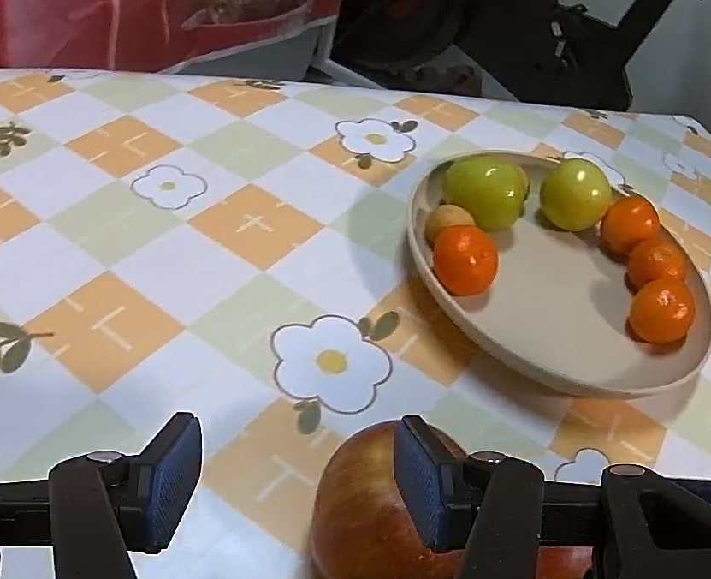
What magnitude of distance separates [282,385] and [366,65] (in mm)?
1316

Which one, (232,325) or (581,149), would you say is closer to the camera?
(232,325)

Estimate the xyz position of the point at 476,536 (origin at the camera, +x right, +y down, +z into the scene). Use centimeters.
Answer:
(1.7, 3.3, 8.0)

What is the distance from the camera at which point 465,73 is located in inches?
57.38

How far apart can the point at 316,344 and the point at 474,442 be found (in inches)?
3.40

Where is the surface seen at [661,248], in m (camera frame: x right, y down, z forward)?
(0.189, -0.024, 0.361)

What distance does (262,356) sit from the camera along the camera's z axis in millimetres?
289

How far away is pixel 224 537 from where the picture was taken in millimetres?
223

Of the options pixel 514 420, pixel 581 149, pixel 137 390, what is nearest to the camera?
pixel 137 390

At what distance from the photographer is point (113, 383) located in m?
0.26

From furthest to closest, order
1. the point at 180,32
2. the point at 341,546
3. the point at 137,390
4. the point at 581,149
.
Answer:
the point at 180,32 → the point at 581,149 → the point at 137,390 → the point at 341,546

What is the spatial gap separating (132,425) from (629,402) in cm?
24.6

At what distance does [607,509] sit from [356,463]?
0.12 meters

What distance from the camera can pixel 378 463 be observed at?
0.20 meters

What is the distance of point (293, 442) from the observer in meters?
0.26

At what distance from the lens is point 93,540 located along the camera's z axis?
7.5cm

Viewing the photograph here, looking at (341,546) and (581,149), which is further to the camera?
(581,149)

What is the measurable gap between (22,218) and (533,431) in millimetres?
286

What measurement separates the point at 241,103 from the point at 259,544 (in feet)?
1.05

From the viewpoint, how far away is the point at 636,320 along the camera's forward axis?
338mm

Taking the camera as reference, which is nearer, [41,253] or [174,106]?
[41,253]

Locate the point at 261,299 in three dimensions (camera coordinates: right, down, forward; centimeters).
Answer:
(-4.6, 0.5, 31.3)

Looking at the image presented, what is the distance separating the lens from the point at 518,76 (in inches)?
51.09
